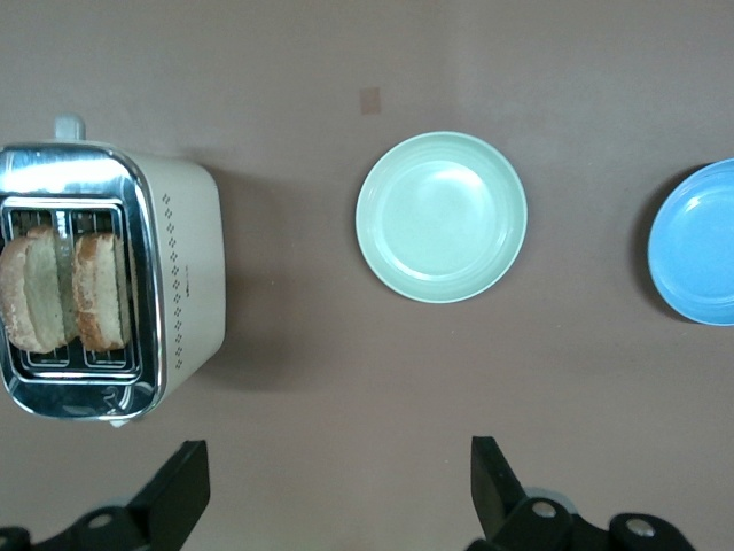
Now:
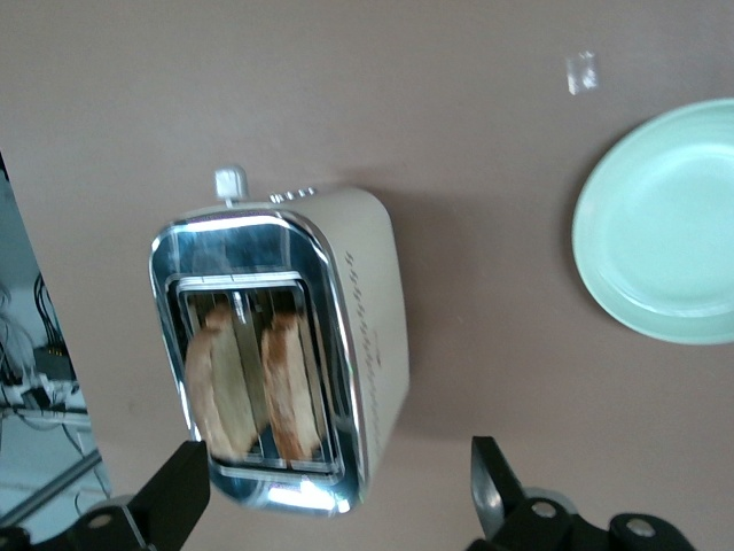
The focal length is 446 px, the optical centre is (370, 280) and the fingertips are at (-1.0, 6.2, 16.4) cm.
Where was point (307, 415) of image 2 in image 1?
[113, 315]
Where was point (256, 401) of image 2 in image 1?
[68, 311]
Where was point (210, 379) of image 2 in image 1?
[22, 270]
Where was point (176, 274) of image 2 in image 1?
[3, 192]
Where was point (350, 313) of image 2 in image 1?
[160, 239]
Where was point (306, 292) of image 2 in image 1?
[123, 215]
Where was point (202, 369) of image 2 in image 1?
[15, 261]
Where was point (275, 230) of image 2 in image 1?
[101, 161]
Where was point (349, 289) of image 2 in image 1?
[162, 221]
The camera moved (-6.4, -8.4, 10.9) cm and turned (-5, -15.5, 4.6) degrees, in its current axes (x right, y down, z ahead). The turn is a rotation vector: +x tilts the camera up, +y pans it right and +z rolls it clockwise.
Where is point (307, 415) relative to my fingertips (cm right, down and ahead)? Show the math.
In image 1: (113, 315)
Lens distortion: small
With the camera's turn undone = (113, 315) rotated by (5, 15.5, -4.6) degrees = (257, 288)
Parallax in y = 288 - 415 = -127 px
Pixels from centre = 288 - 280 = 8 px
Depth = (focal length * move down - pixels from centre * move ahead) / parallax = (446 * (-8.4) - 8 * 10.9) / (-127) = (-3746.4 - 87.2) / (-127) = -3833.6 / (-127) = 30.2 cm
Right of the camera = (x - centre x) * depth / focal length = (307 - 370) * 30.2 / 446 = -4.3 cm
Down from the camera = (y - centre y) * depth / focal length = (415 - 280) * 30.2 / 446 = 9.1 cm
Offset = (right, down, depth) - fingertips = (-4.3, 9.1, 30.2) - (-1.0, 6.2, 16.4) = (-3.3, 2.9, 13.8) cm
Is that point where the fingertips would close? no
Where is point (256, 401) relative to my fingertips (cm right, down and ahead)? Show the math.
In image 1: (68, 311)
Lens distortion: small
With the camera's turn undone = (68, 311) rotated by (5, 15.5, -4.6) degrees = (222, 287)
Parallax in y = 287 - 401 = -114 px
Pixels from centre = 287 - 280 = 7 px
Depth = (focal length * move down - pixels from centre * move ahead) / parallax = (446 * (-8.4) - 7 * 10.9) / (-114) = (-3746.4 - 76.3) / (-114) = -3822.7 / (-114) = 33.5 cm
Right of the camera = (x - centre x) * depth / focal length = (256 - 370) * 33.5 / 446 = -8.6 cm
Down from the camera = (y - centre y) * depth / focal length = (401 - 280) * 33.5 / 446 = 9.1 cm
Offset = (right, down, depth) - fingertips = (-8.6, 9.1, 33.5) - (-1.0, 6.2, 16.4) = (-7.6, 2.9, 17.1) cm
Is that point where the fingertips would close? no
